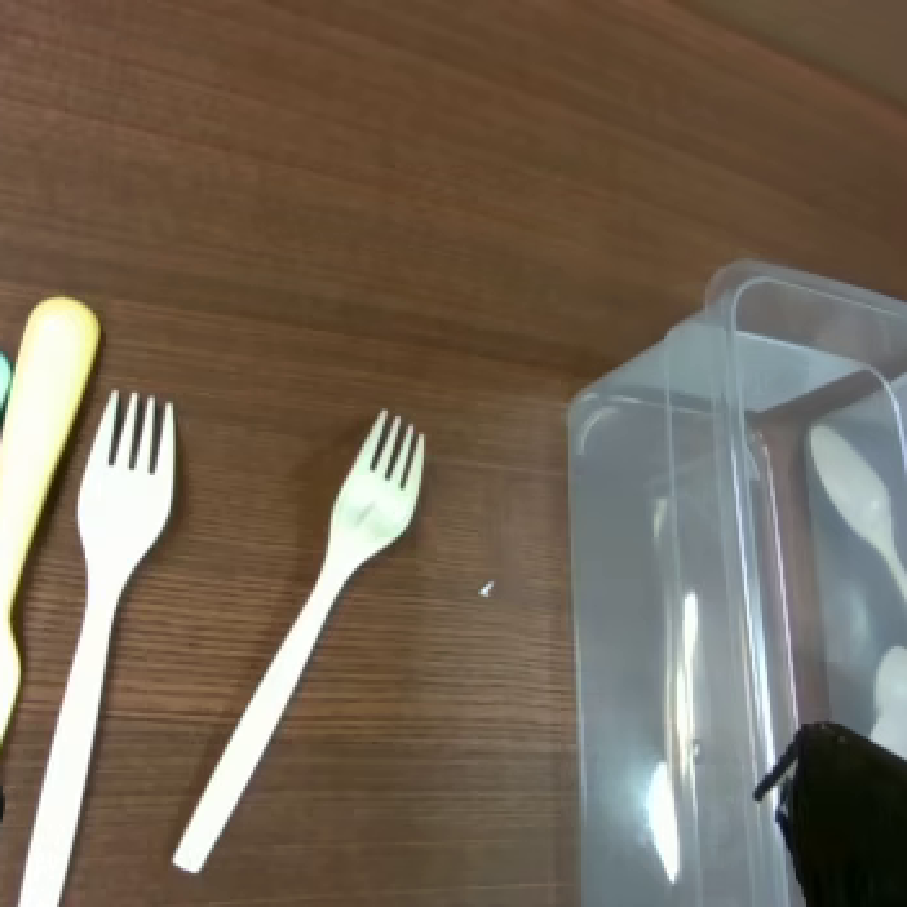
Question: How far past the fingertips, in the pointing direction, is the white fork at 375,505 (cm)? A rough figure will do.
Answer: 18 cm

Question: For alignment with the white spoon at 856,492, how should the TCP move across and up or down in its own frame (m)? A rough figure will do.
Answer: 0.21 m right; 0.10 m down

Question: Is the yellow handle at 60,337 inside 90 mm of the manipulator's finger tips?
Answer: No

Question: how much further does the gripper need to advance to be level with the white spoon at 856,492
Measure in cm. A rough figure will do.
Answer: 26 cm

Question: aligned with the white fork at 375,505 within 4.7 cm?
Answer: No

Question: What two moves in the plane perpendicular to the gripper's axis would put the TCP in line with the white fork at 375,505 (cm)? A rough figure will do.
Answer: 1 cm left; 7 cm down

